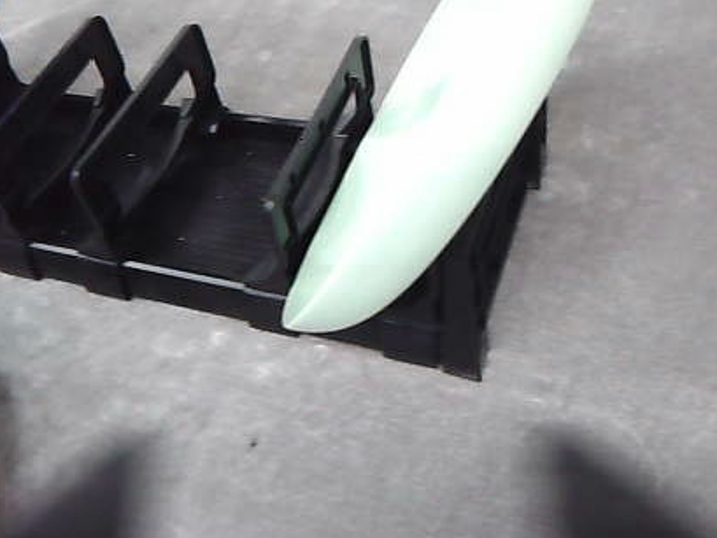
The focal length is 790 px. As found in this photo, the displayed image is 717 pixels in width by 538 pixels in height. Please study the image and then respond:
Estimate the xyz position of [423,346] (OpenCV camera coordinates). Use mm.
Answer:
(25, 30, 310)

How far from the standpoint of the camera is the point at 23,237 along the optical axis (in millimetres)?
367

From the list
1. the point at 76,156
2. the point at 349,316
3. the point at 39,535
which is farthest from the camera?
the point at 76,156

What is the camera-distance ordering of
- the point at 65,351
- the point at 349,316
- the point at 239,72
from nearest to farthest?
the point at 349,316 < the point at 65,351 < the point at 239,72

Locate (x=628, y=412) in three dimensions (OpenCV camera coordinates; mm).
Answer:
(99, 53, 294)

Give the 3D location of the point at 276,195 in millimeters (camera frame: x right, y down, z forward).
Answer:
(-30, -27, 290)

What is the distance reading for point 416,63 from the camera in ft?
1.113

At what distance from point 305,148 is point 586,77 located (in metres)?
0.179

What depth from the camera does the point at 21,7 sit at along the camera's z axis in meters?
0.553

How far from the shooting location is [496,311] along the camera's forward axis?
331 millimetres

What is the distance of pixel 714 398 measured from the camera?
0.957 ft

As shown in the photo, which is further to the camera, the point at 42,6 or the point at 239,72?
the point at 42,6

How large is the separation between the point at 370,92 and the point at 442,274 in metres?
0.127

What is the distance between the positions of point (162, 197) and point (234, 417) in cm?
12.8

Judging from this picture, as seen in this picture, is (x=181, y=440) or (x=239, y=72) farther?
(x=239, y=72)

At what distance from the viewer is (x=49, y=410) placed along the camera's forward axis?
1.105 feet

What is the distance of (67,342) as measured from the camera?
14.10 inches

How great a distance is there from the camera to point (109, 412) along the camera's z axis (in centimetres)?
33.1

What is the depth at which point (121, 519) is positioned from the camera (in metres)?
0.099

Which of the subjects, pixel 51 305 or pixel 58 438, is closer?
pixel 58 438

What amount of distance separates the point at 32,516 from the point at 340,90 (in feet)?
0.688

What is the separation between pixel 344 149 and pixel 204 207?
8.3 cm

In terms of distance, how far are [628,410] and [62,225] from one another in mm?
273
